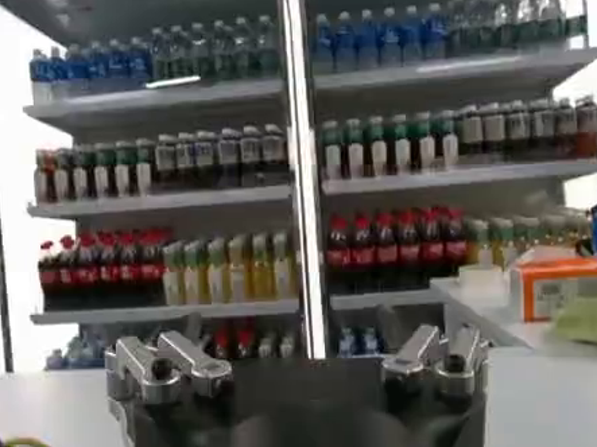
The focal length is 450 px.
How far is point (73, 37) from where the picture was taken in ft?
5.721

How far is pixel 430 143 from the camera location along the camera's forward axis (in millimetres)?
1413

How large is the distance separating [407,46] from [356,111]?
0.918ft

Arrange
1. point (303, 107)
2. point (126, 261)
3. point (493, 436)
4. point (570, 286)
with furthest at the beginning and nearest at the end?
point (126, 261)
point (303, 107)
point (570, 286)
point (493, 436)

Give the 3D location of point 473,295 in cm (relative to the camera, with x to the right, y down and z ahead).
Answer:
(39.5, 16.3, 101.9)

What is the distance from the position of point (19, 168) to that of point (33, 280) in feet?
1.793

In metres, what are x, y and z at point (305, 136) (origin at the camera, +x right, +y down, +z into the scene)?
(0.018, -0.248, 1.282)

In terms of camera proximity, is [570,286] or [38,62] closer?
[570,286]

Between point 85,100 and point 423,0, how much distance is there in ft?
4.275

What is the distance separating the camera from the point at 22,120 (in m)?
2.103

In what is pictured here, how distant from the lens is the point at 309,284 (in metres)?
1.290

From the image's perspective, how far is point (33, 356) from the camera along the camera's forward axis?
211.1 centimetres

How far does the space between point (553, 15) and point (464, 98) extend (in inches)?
14.03

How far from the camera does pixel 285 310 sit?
1.393 meters

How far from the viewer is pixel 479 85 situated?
152.1cm

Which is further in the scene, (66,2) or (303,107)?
(66,2)

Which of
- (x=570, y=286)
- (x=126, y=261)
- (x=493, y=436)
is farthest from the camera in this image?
(x=126, y=261)

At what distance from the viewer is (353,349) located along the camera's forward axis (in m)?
1.405

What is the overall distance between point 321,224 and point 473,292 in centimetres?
45.6

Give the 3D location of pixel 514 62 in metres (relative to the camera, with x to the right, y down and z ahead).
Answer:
(0.661, -0.494, 1.389)

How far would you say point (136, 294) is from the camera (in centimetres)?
147.0

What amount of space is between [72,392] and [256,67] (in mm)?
1181

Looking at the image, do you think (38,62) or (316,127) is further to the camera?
(38,62)
